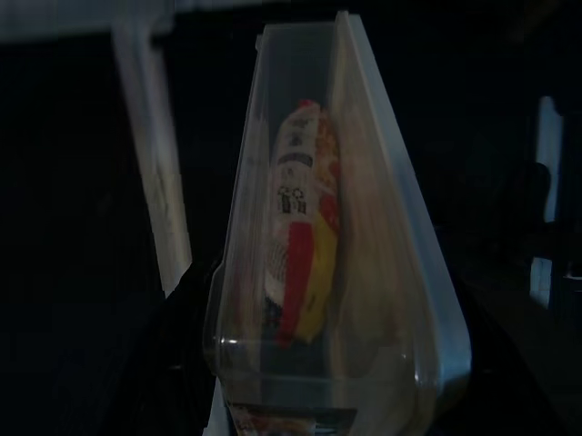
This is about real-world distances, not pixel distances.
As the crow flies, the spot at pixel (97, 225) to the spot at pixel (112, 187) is two inches.
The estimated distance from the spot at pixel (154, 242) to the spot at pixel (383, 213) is nineteen inches.
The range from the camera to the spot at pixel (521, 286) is twenty-four inches.
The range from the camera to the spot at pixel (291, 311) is four inches.
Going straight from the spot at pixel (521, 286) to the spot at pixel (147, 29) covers twenty-seven inches.
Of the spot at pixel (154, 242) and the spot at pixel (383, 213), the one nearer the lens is the spot at pixel (383, 213).
